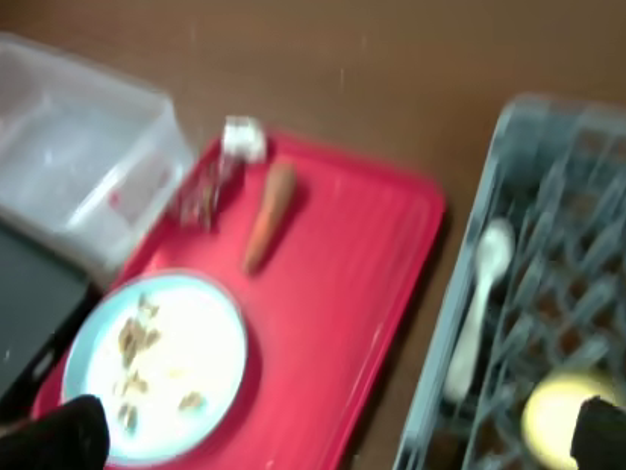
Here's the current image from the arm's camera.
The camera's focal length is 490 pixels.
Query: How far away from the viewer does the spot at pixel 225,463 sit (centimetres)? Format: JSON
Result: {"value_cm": 44.2}
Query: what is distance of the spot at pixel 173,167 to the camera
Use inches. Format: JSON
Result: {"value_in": 22.7}
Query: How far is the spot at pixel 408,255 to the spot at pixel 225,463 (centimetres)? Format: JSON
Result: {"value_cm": 26.6}
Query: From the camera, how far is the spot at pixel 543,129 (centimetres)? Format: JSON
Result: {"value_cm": 46.0}
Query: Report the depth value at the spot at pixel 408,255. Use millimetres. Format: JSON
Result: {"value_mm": 513}
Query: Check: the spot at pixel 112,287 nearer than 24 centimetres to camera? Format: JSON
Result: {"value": false}
